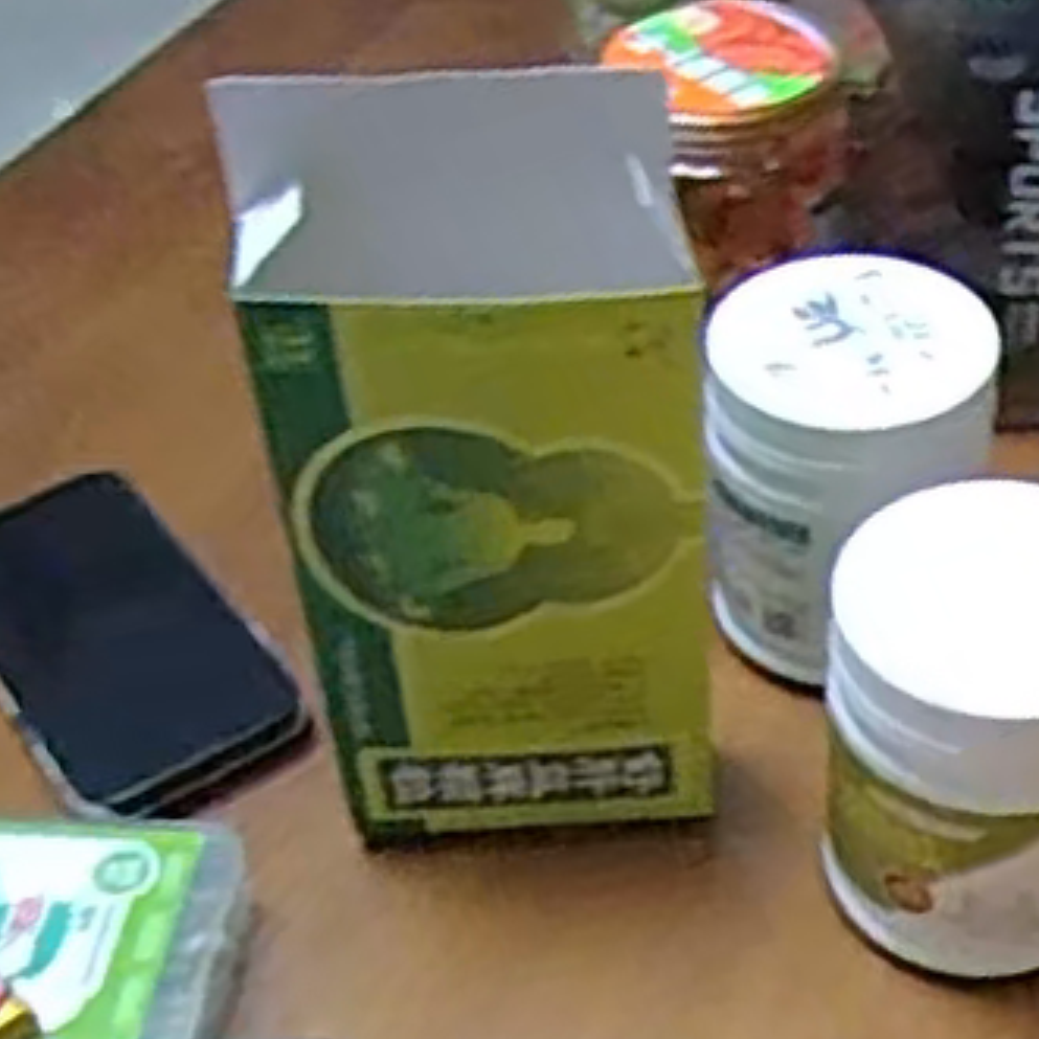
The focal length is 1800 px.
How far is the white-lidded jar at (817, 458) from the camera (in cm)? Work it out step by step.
Edge pixels: (817, 255), (817, 689)
True size ≈ 14.2 cm
Size in the image = 689 - 255 = 434 px
Depth = focal length × true size / size in the image = 1800 × 14.2 / 434 = 58.9 cm
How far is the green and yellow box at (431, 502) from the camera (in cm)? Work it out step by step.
Edge pixels: (446, 69), (505, 831)
True size ≈ 22.5 cm
Size in the image = √((505 - 446)² + (831 - 69)²) = 764 px
Depth = focal length × true size / size in the image = 1800 × 22.5 / 764 = 53.0 cm
